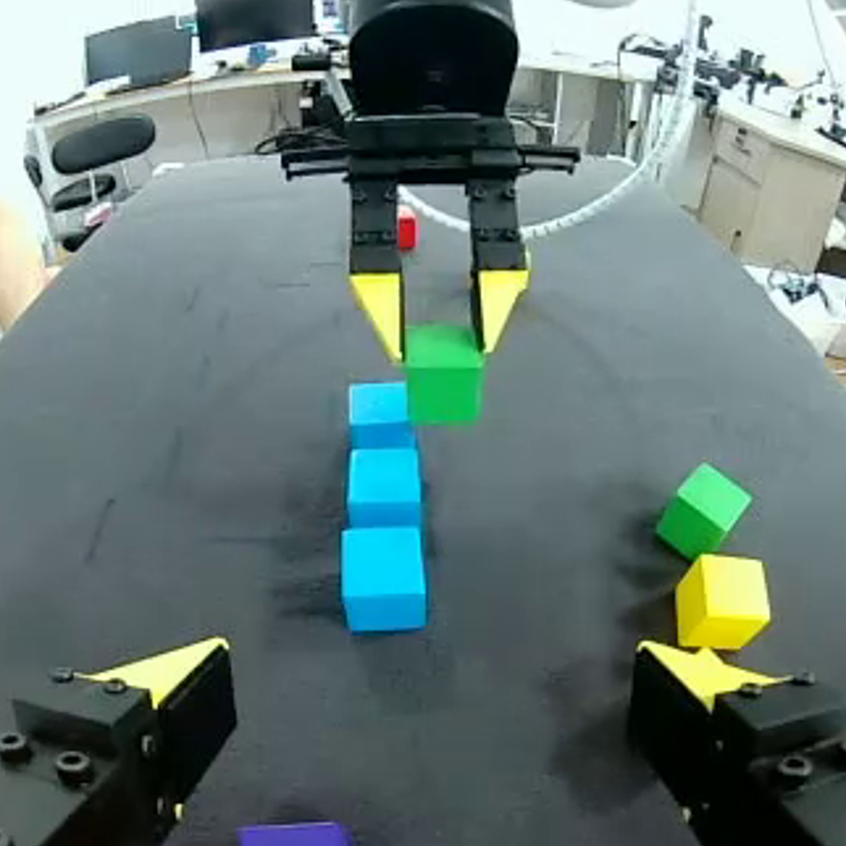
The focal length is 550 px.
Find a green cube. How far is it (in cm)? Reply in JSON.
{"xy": [710, 500], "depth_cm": 22.9}
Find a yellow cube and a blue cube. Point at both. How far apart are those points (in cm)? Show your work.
Yellow cube: at (715, 600), depth ≈ 19.3 cm
Blue cube: at (384, 579), depth ≈ 20.0 cm
Difference across the image ≈ 13.0 cm
Depth difference = 20.0 - 19.3 = 0.7 cm
Distance = √(difference across the image² + depth difference²) = √(13.0² + 0.7²) = 13.0 cm
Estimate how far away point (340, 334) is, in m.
0.360
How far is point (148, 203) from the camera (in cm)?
56.5
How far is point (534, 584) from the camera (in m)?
0.234
